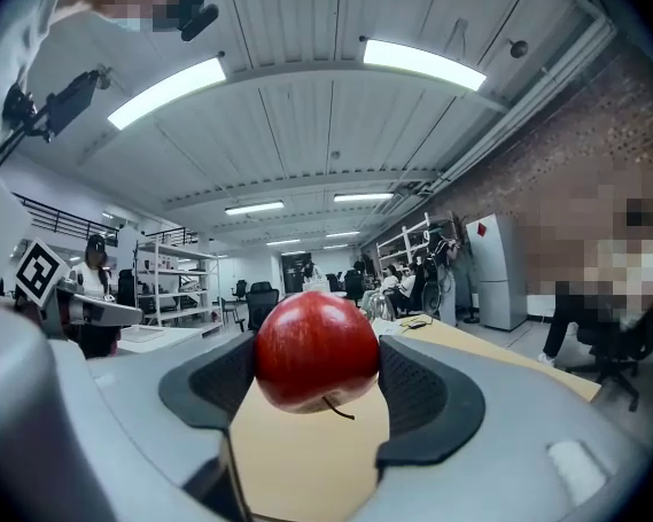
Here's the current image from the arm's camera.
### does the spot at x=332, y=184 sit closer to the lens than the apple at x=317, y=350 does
No

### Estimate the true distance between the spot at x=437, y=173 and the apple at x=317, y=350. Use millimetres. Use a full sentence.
The vector from the spot at x=437, y=173 to the apple at x=317, y=350 has a length of 3579mm.

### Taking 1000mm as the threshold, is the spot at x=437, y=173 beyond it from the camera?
Yes

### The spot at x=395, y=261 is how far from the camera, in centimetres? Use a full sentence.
The spot at x=395, y=261 sits 481.5cm from the camera.

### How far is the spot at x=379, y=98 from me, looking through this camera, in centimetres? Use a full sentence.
In this image, the depth of the spot at x=379, y=98 is roughly 137.8cm.

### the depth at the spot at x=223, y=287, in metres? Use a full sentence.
The estimated depth of the spot at x=223, y=287 from the camera is 4.802m.

